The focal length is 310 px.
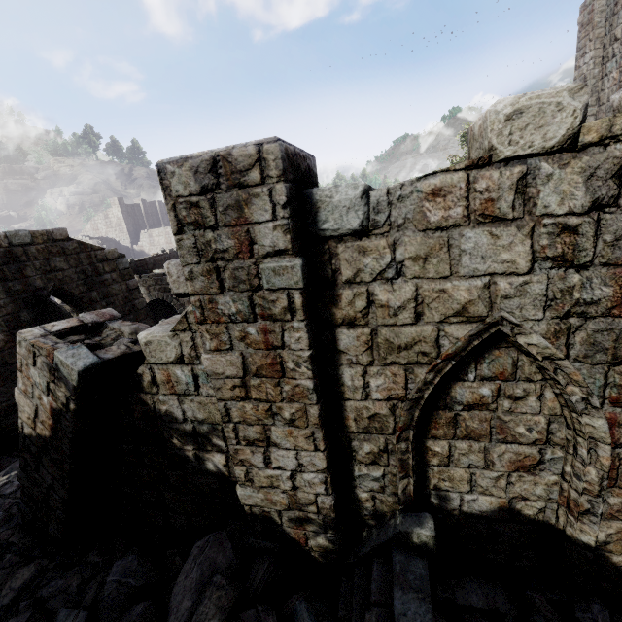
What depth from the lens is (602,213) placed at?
2.56 meters

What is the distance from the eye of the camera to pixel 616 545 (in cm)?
348

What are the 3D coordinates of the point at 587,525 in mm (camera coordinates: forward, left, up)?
(3502, -3113, -2413)

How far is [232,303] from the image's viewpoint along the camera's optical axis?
10.8 feet

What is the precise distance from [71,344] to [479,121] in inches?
217

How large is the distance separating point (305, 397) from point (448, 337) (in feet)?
5.42

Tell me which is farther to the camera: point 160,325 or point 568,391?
point 160,325

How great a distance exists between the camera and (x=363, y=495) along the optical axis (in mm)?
4168

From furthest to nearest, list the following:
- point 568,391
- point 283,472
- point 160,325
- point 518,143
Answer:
1. point 160,325
2. point 283,472
3. point 568,391
4. point 518,143

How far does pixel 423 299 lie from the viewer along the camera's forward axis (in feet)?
10.3

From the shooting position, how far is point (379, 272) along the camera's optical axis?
316 cm

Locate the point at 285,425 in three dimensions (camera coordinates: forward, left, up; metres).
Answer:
(3.66, 0.30, -1.34)

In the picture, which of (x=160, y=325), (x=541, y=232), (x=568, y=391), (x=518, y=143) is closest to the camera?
(x=518, y=143)

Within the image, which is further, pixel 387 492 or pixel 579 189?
pixel 387 492

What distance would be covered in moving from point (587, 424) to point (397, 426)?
1.88m

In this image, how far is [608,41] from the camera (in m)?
11.8

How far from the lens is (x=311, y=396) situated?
344 centimetres

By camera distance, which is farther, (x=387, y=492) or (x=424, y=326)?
(x=387, y=492)

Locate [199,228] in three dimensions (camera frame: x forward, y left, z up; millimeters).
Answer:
(3105, 1111, 820)

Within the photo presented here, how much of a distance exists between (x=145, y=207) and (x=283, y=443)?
187 feet

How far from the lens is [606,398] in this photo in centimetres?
301

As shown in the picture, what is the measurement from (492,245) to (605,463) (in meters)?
2.59

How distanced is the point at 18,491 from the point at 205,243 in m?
8.68
